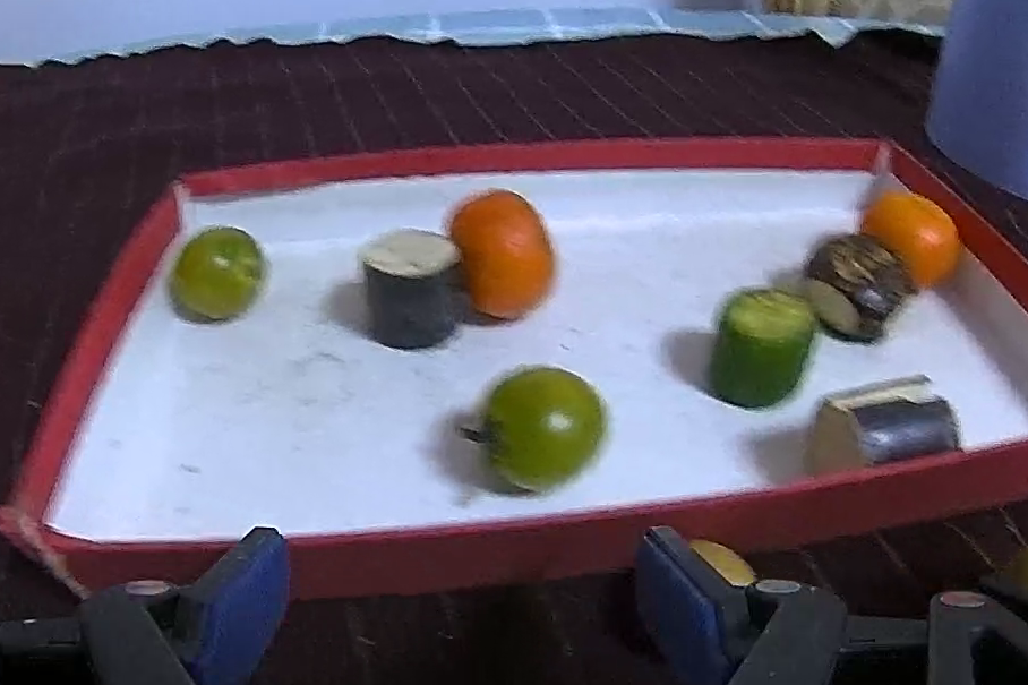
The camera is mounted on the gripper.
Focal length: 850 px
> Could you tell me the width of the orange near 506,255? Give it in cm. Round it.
3
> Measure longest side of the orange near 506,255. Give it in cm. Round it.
4
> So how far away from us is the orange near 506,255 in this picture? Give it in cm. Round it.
27
